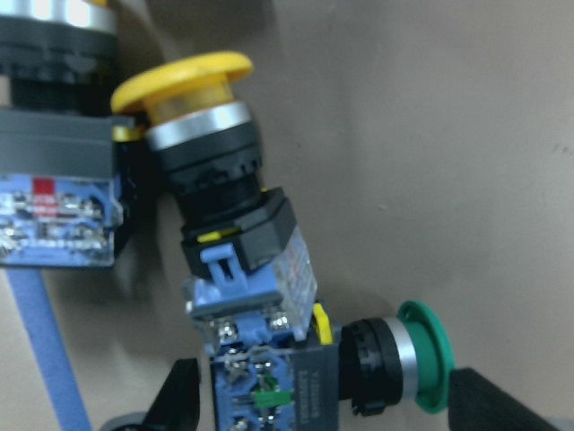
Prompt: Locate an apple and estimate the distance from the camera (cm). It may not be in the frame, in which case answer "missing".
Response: missing

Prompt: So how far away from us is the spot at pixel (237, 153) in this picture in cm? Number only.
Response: 10.8

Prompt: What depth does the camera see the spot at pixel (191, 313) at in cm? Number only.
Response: 11.4

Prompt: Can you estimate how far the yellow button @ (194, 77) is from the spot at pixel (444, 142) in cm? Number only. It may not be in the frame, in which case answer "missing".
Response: 9.7

